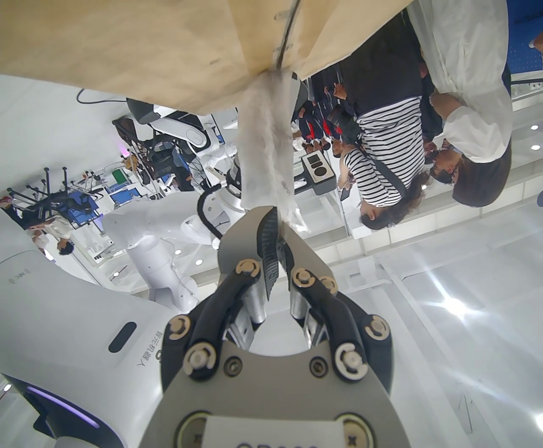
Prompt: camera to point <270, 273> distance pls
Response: 4.6 in

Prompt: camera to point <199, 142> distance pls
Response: 71.2 in

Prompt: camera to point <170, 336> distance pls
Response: 2.7 in

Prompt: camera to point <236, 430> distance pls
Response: 1.8 in

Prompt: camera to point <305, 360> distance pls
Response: 2.4 in

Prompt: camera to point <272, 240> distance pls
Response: 4.8 in

